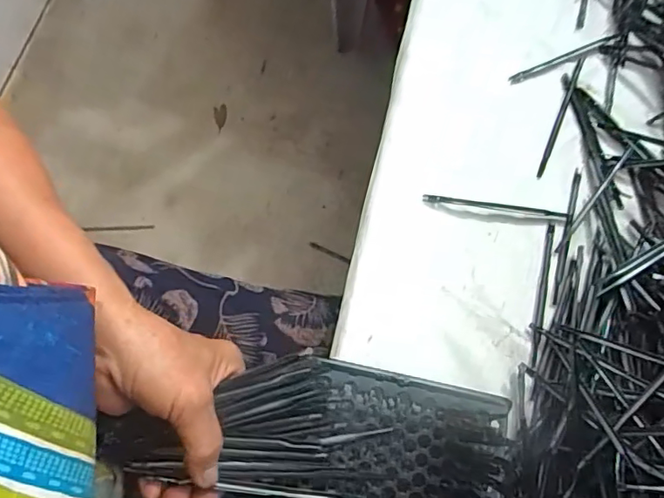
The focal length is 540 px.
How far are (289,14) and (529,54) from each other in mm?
803

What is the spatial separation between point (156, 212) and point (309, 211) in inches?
12.25

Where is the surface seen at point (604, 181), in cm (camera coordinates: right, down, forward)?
(25.1, -6.2, 49.8)

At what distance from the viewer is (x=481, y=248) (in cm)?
48.1

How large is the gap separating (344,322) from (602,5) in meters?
0.422

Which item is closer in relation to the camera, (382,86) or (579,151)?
(579,151)

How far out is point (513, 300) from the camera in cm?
46.7

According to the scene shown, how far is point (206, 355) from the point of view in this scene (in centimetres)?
33.1

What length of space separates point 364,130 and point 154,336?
0.872 meters

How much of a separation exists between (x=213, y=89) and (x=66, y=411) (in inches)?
39.72

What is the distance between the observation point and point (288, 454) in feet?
1.101

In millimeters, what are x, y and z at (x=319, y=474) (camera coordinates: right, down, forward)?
(-8, 141, 338)

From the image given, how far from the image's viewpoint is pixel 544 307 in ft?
1.540

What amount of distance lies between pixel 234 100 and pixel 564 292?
0.865 m

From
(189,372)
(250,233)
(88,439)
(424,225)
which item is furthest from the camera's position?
(250,233)

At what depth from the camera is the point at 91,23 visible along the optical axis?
1.218 m

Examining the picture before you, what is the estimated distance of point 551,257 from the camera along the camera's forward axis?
483mm

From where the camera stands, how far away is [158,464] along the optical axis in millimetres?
326

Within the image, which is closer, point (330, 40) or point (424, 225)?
point (424, 225)

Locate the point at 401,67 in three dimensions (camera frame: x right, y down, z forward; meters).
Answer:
(0.068, -0.179, 0.533)

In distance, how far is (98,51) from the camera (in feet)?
3.923

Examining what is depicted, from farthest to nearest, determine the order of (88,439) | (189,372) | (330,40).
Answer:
(330,40), (189,372), (88,439)

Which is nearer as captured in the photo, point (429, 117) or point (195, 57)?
point (429, 117)
